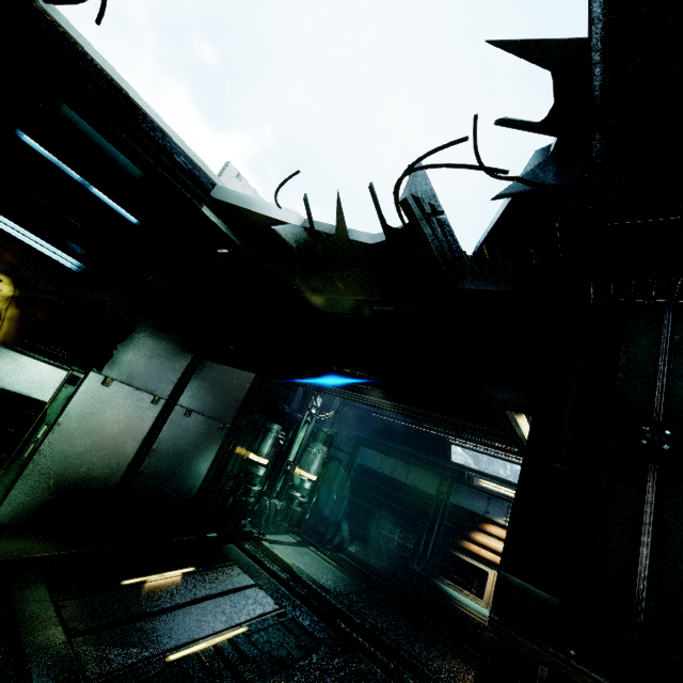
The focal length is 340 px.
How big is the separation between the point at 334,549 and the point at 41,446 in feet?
25.5

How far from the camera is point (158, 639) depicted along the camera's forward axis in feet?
13.6

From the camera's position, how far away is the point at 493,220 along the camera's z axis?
202 centimetres

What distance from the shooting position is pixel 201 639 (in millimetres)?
4344

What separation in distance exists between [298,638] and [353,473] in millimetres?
7741

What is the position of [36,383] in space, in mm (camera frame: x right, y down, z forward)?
(-5046, 698, 5656)

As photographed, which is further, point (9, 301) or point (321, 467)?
point (321, 467)

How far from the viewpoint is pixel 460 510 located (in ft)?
33.1

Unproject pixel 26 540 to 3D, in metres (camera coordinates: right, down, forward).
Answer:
(-4.92, 3.11, 5.33)

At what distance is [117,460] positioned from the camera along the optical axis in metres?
6.71

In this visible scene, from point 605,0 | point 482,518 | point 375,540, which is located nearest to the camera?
point 605,0

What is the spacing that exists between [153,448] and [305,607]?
14.1ft

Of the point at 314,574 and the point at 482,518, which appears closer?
the point at 314,574

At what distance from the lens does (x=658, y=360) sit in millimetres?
1614

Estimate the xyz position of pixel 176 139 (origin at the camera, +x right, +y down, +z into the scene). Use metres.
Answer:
(-1.66, -2.03, 3.43)

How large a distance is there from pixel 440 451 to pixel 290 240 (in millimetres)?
9595

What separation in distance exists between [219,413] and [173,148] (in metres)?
6.61

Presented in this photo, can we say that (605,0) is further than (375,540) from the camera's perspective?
No

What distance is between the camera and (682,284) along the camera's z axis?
5.16 feet

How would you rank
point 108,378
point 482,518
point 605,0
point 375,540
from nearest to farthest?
point 605,0, point 108,378, point 482,518, point 375,540

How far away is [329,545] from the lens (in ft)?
33.2

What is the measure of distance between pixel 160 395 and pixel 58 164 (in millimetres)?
4476

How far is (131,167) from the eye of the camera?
428cm
